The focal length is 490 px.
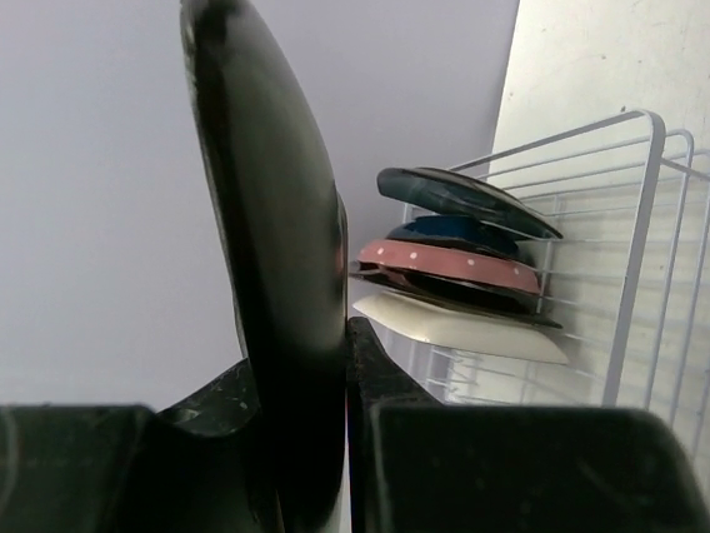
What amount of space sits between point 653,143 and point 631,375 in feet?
0.693

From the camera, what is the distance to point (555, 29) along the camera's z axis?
584 mm

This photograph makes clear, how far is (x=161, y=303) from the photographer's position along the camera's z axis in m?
0.572

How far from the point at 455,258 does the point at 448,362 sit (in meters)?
0.279

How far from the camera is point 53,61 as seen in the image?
1.684ft

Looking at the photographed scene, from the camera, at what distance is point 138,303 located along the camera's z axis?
56.3 centimetres

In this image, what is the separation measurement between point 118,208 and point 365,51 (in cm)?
35.8

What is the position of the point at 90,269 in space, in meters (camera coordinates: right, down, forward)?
(-0.298, 0.004, 0.544)

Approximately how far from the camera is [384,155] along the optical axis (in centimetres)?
64.8

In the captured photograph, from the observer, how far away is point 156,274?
1.859 feet

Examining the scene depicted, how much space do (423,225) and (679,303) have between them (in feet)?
0.774

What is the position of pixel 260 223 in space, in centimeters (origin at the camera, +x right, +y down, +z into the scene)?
(-1.3, -0.6, 7.0)

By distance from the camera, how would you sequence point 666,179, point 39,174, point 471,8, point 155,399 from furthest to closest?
point 471,8, point 155,399, point 39,174, point 666,179

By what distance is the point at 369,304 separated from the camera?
55.9 centimetres

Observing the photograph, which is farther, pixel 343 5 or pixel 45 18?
pixel 343 5

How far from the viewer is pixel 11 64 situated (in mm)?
501

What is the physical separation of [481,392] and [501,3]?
51.7 cm

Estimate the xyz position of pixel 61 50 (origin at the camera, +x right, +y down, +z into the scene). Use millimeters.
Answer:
(-313, -230, 515)

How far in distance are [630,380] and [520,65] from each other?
1.394ft

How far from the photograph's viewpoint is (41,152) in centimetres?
51.7

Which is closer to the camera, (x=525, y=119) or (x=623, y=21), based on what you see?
(x=623, y=21)

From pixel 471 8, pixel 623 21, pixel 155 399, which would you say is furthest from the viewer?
pixel 471 8

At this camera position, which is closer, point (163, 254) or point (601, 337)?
point (601, 337)
